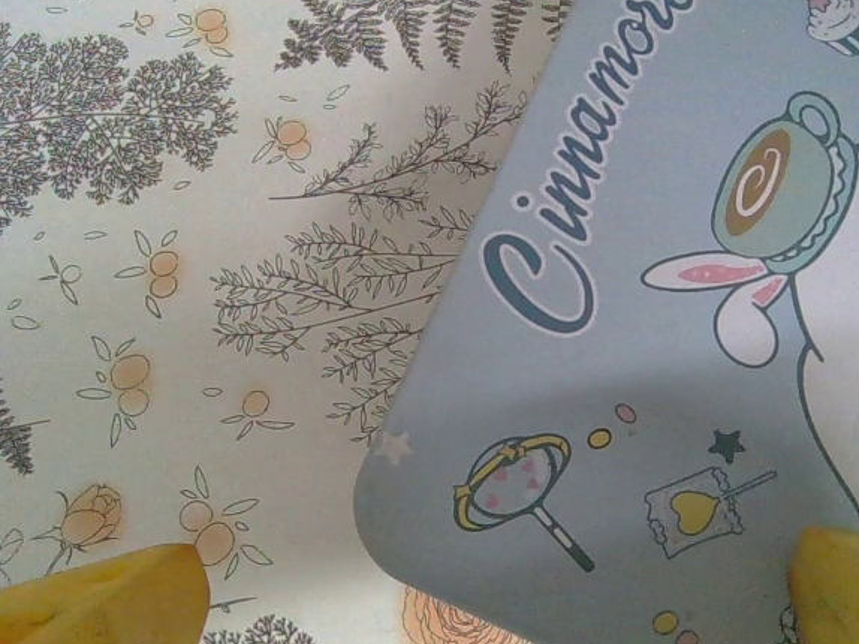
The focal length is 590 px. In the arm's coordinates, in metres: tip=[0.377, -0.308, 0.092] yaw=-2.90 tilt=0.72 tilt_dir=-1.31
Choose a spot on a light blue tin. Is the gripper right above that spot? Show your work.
Light blue tin: pixel (674, 369)
Going straight down, the gripper lands at: (495, 567)
Offset right in the image ≈ 0.030 m
Offset up in the image ≈ 0.031 m
Image right, in the arm's axes = (cos(yaw), sin(yaw)) = (cos(-2.90), sin(-2.90)) = (-0.971, -0.239)
Image up, in the arm's axes = (-sin(yaw), cos(yaw)) = (0.239, -0.971)
Move = offset right × image right + offset up × image up = 0.030 × (-0.971, -0.239) + 0.031 × (0.239, -0.971) = (-0.022, -0.037) m
New position = tip + move = (0.377, -0.308) + (-0.022, -0.037) = (0.355, -0.345) m
Length of the move = √((-0.022)² + (-0.037)²) = 0.043 m
Lined up (within 0.02 m)? 0.043 ≥ 0.02, so no
